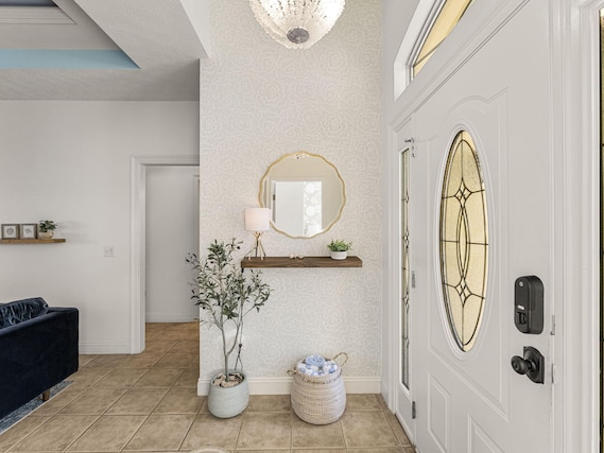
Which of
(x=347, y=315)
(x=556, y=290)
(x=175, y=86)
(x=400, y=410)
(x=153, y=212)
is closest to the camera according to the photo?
(x=556, y=290)

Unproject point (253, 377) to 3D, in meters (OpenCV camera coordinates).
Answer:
(-0.38, 1.18, 2.60)

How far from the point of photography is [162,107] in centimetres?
352

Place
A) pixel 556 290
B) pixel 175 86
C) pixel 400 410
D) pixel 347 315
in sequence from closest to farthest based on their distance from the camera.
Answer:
1. pixel 556 290
2. pixel 400 410
3. pixel 347 315
4. pixel 175 86

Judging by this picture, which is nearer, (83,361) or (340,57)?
(340,57)

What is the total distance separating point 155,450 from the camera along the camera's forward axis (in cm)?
194

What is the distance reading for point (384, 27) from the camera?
2557mm

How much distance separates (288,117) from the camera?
261 cm

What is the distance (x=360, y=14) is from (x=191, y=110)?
6.31 feet

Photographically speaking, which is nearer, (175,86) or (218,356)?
(218,356)

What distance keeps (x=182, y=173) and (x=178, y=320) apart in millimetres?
2084

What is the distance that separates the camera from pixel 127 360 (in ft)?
10.9

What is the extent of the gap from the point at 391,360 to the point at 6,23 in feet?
12.5

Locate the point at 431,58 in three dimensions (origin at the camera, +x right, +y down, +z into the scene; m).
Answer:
(0.64, -0.82, 1.62)

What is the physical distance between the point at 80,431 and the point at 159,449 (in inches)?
24.4

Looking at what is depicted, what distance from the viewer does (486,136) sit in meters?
1.21

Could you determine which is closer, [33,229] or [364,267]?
[364,267]

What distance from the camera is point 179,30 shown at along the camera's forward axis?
2214 mm

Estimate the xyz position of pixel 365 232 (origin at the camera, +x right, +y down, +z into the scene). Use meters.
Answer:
(0.51, 0.05, 2.64)

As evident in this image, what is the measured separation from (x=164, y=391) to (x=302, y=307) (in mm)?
1294

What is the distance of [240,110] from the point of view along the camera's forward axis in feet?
8.51

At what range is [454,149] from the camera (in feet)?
4.82

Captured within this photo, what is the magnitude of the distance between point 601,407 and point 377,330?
1875 millimetres
